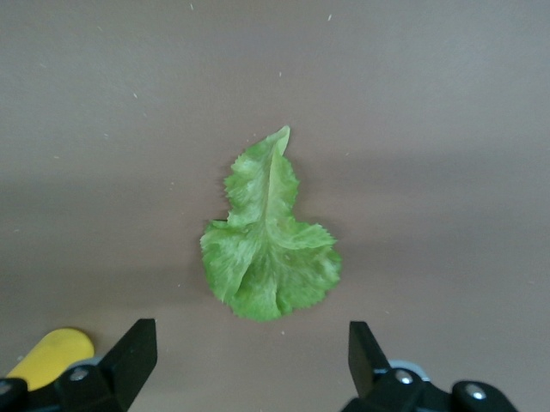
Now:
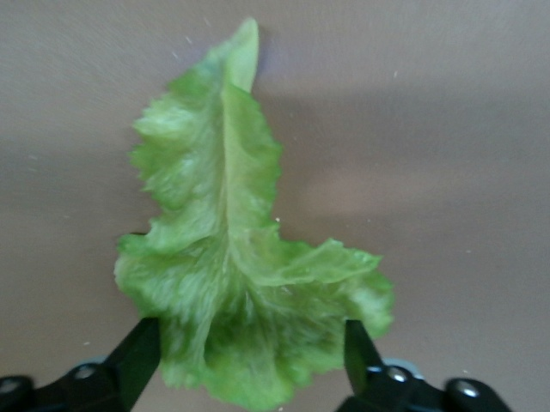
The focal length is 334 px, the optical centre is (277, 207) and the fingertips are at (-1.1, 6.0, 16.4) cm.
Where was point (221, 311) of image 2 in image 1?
[253, 262]
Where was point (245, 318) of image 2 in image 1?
[265, 268]
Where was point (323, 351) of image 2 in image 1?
[302, 293]
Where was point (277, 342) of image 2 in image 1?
[278, 284]
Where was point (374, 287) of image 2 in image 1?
[331, 259]
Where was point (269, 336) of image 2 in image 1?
[275, 279]
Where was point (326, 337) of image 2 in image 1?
[304, 284]
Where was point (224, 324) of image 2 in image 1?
[252, 270]
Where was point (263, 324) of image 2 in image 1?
[273, 272]
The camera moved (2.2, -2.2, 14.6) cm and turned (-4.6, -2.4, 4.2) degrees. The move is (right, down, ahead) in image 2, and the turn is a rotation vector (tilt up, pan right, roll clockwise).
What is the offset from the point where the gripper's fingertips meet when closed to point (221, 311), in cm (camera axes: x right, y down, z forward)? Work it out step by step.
Match in image 1: (253, 262)
Lens distortion: small
Without the rotation = (253, 262) rotated by (4.6, 2.4, -4.2) degrees = (270, 236)
Disparity in y = 236 - 311 = -75 px
Pixels from centre = 236 - 207 = 29 px
Depth = (focal length * move down - pixels from centre * move ahead) / disparity = (334 * (-2.2) - 29 * 14.6) / (-75) = (-734.8 - 423.4) / (-75) = -1158.2 / (-75) = 15.4 cm
Right of the camera = (x - centre x) * depth / focal length = (221 - 277) * 15.4 / 334 = -2.6 cm
Down from the camera = (y - centre y) * depth / focal length = (311 - 207) * 15.4 / 334 = 4.8 cm
Offset = (right, down, depth) - fingertips = (-2.6, 4.8, 15.4) - (-1.1, 6.0, 16.4) = (-1.5, -1.2, -1.0) cm
Is that point where the fingertips would close? maybe
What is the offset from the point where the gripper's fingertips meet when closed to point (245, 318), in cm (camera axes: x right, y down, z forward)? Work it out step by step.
Match in image 1: (265, 268)
Lens distortion: small
Without the rotation = (265, 268) rotated by (4.6, 2.4, -4.2) degrees = (283, 241)
Disparity in y = 241 - 318 = -77 px
Pixels from centre = 241 - 207 = 34 px
Depth = (focal length * move down - pixels from centre * move ahead) / disparity = (334 * (-2.2) - 34 * 14.6) / (-77) = (-734.8 - 496.4) / (-77) = -1231.2 / (-77) = 16.0 cm
Right of the camera = (x - centre x) * depth / focal length = (245 - 277) * 16.0 / 334 = -1.5 cm
Down from the camera = (y - centre y) * depth / focal length = (318 - 207) * 16.0 / 334 = 5.3 cm
Offset = (right, down, depth) - fingertips = (-1.5, 5.3, 16.0) - (-1.1, 6.0, 16.4) = (-0.4, -0.7, -0.4) cm
Is that point where the fingertips would close? yes
